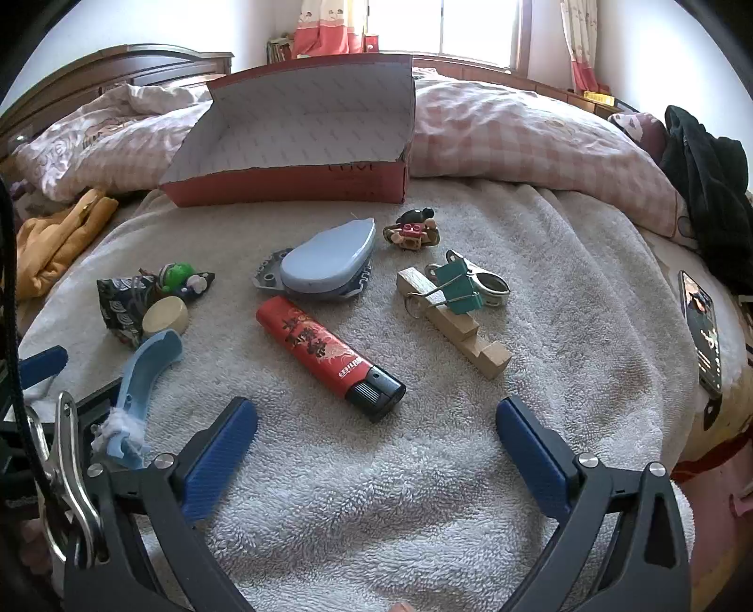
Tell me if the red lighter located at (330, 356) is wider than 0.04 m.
No
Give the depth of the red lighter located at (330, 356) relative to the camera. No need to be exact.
~12 cm
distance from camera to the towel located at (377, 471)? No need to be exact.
~9 cm
